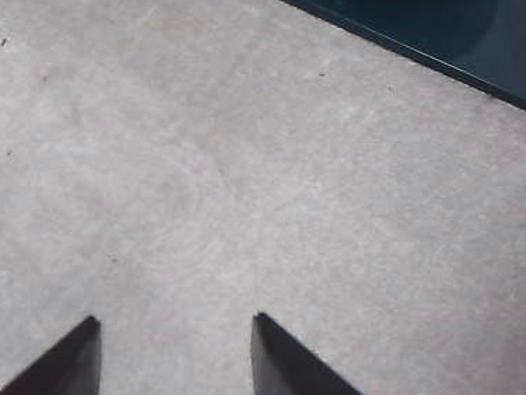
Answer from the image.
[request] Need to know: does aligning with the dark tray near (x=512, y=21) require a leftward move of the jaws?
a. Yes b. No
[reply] b.
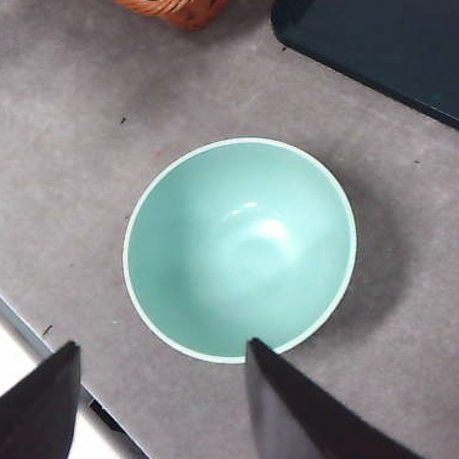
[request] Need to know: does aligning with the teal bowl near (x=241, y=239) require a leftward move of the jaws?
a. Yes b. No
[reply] b.
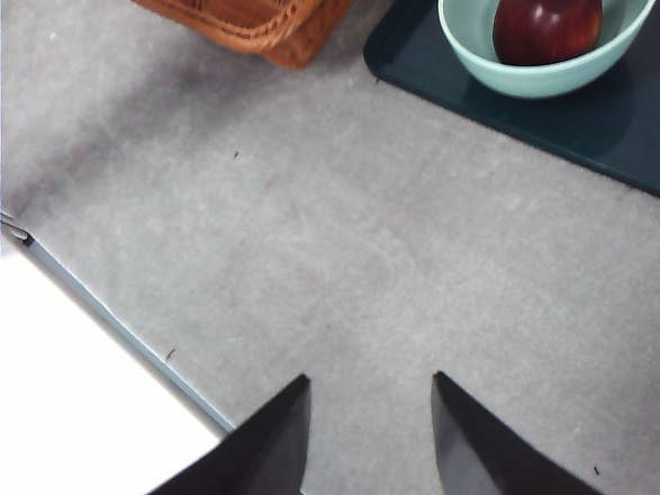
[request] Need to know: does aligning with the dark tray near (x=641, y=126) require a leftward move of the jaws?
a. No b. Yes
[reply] a.
